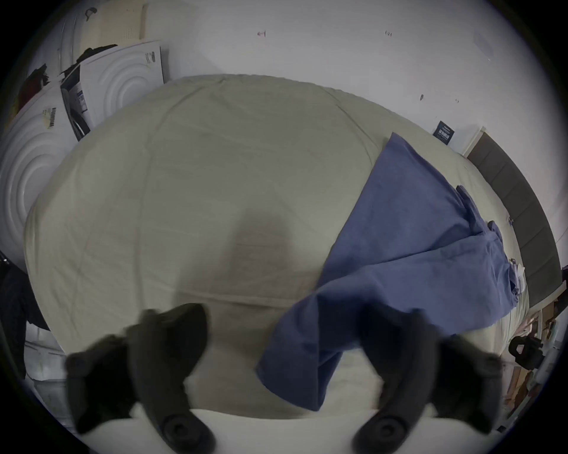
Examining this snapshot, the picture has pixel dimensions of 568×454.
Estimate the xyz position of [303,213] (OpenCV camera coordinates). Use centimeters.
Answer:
(1.8, -1.3, 15.9)

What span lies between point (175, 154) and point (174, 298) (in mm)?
187

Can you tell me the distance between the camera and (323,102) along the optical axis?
393mm

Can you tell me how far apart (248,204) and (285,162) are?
7.8cm

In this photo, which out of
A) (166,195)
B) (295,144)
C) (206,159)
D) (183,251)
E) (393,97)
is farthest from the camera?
(393,97)

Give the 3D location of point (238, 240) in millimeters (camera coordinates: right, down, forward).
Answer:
(-38, 11, 137)

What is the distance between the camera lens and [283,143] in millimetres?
220

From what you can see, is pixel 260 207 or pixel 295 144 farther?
pixel 295 144

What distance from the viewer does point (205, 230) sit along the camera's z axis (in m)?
0.137

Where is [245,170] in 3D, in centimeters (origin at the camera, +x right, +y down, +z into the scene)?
(-4.4, -6.6, 18.1)

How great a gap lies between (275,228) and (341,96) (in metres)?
0.685

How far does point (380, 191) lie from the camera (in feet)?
0.660

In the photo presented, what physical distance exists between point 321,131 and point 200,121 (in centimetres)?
21.9

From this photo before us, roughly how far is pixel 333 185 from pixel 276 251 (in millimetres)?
106

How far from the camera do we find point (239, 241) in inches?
5.39

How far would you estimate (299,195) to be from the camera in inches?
6.72

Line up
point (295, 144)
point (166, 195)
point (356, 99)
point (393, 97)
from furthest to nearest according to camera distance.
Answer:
1. point (393, 97)
2. point (356, 99)
3. point (295, 144)
4. point (166, 195)

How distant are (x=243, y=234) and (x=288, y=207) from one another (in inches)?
1.96

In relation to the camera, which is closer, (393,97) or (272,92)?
(272,92)

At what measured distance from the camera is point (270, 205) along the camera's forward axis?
15.9 cm

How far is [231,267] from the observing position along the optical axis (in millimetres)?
126

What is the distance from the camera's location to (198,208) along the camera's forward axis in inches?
5.80

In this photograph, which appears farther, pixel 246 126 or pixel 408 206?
pixel 246 126
